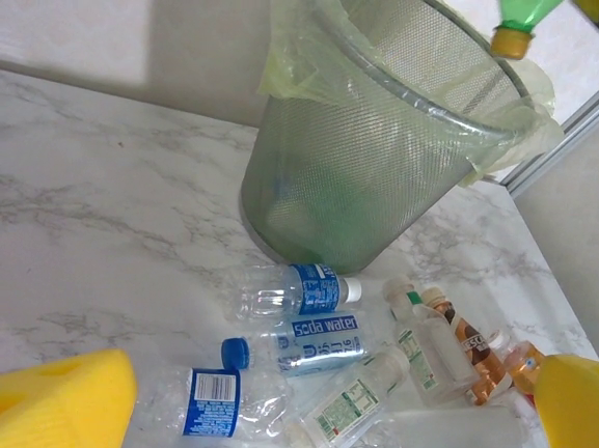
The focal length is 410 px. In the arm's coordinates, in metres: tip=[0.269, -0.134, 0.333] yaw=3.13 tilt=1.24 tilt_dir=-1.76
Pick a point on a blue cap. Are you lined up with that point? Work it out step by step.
Blue cap: pixel (237, 354)
Spot straight below the gripper: below the image
Offset right in the image ≈ 0.038 m
Offset up in the image ≈ 0.125 m
Image right, in the arm's axes = (cos(yaw), sin(yaw)) = (cos(3.13), sin(3.13)) = (-1.000, 0.012)
Image up, in the arm's axes = (-sin(yaw), cos(yaw)) = (-0.012, -1.000)
Move = offset right × image right + offset up × image up = 0.038 × (-1.000, 0.012) + 0.125 × (-0.012, -1.000) = (-0.040, -0.125) m
Goal = tip + move = (0.269, -0.134) + (-0.040, -0.125) = (0.229, -0.259) m
Distance to move = √((-0.040)² + (-0.125)²) = 0.131 m
Lined up (within 0.02 m)? 0.131 ≥ 0.02, so no
